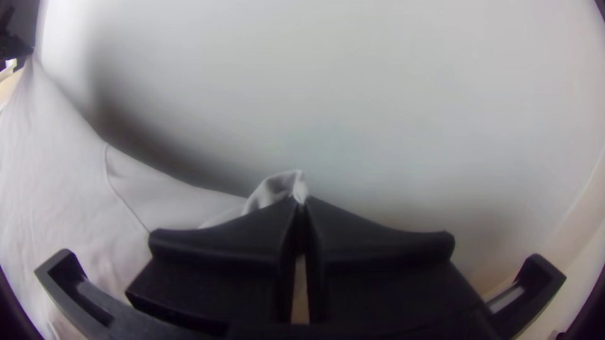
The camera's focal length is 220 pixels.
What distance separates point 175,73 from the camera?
20.1 centimeters
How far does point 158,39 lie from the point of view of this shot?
18.6 centimeters
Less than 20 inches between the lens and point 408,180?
Yes
